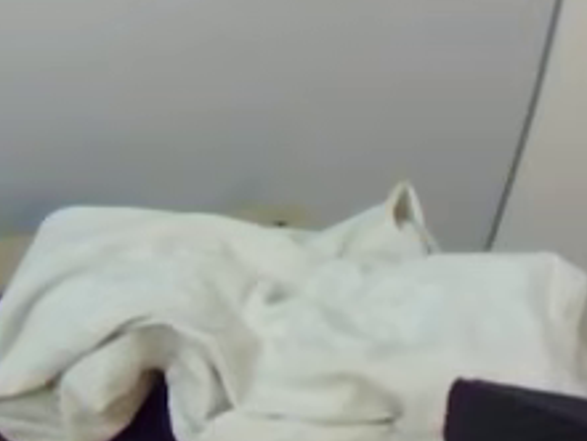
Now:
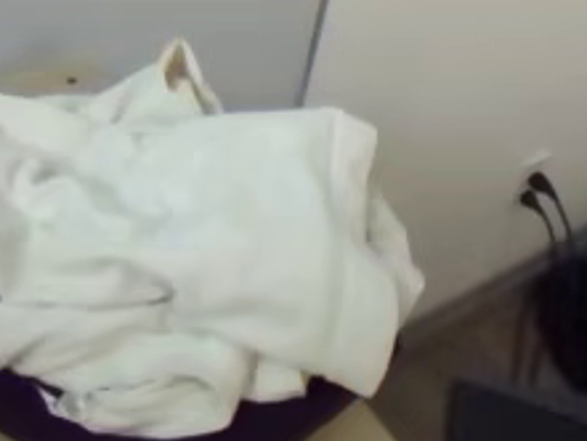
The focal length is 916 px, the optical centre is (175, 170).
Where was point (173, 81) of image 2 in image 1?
[400, 220]
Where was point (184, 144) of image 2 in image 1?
[410, 278]
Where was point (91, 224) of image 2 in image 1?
[325, 343]
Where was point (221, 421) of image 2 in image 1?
out of view
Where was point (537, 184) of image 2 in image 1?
out of view
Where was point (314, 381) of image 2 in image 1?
out of view
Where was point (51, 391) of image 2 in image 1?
out of view
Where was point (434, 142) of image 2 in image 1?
out of view
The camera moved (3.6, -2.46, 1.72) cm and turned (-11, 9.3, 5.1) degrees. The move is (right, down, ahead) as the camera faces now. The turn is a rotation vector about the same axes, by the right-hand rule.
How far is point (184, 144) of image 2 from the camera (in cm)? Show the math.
Same point in image 1: (410, 278)
Lens distortion: too large to triangulate
Depth by eye ~ 38.0 cm
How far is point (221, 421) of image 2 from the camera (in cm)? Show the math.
Same point in image 1: out of view, so can't triangulate
Depth by eye ~ 33.0 cm
